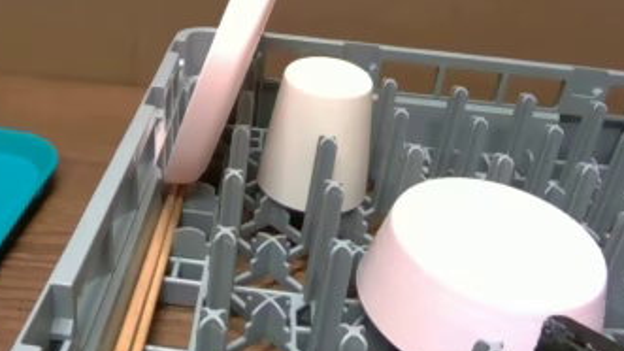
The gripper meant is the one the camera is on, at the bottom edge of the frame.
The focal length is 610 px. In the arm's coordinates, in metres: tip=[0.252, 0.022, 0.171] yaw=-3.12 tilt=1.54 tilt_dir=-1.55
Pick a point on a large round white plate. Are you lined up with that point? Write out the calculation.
Large round white plate: at (234, 51)
Spot straight below the gripper: below the image
Offset right in the image ≈ 0.000 m
Offset up in the image ≈ 0.242 m
Image right, in the arm's axes = (cos(yaw), sin(yaw)) = (cos(-3.12), sin(-3.12)) = (-1.000, -0.022)
Image up, in the arm's axes = (-sin(yaw), cos(yaw)) = (0.022, -1.000)
Move = offset right × image right + offset up × image up = 0.000 × (-1.000, -0.022) + 0.242 × (0.022, -1.000) = (0.005, -0.242) m
Goal = tip + move = (0.252, 0.022) + (0.005, -0.242) = (0.257, -0.220) m
Distance to move = √(0.005² + (-0.242)²) = 0.242 m
Lined up (within 0.02 m)? 0.242 ≥ 0.02, so no
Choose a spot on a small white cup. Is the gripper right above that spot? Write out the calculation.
Small white cup: at (317, 127)
Spot straight below the gripper: below the image
Offset right in the image ≈ 0.056 m
Offset up in the image ≈ 0.268 m
Image right, in the arm's axes = (cos(yaw), sin(yaw)) = (cos(-3.12), sin(-3.12)) = (-1.000, -0.022)
Image up, in the arm's axes = (-sin(yaw), cos(yaw)) = (0.022, -1.000)
Move = offset right × image right + offset up × image up = 0.056 × (-1.000, -0.022) + 0.268 × (0.022, -1.000) = (-0.050, -0.269) m
Goal = tip + move = (0.252, 0.022) + (-0.050, -0.269) = (0.202, -0.247) m
Distance to move = √((-0.050)² + (-0.269)²) = 0.274 m
Lined up (within 0.02 m)? 0.274 ≥ 0.02, so no
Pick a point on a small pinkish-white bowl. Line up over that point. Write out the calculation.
Small pinkish-white bowl: at (479, 268)
Spot straight below the gripper: below the image
Offset right in the image ≈ 0.112 m
Offset up in the image ≈ 0.140 m
Image right, in the arm's axes = (cos(yaw), sin(yaw)) = (cos(-3.12), sin(-3.12)) = (-1.000, -0.022)
Image up, in the arm's axes = (-sin(yaw), cos(yaw)) = (0.022, -1.000)
Move = offset right × image right + offset up × image up = 0.112 × (-1.000, -0.022) + 0.140 × (0.022, -1.000) = (-0.109, -0.142) m
Goal = tip + move = (0.252, 0.022) + (-0.109, -0.142) = (0.143, -0.120) m
Distance to move = √((-0.109)² + (-0.142)²) = 0.179 m
Lined up already (within 0.02 m)? 0.179 ≥ 0.02, so no
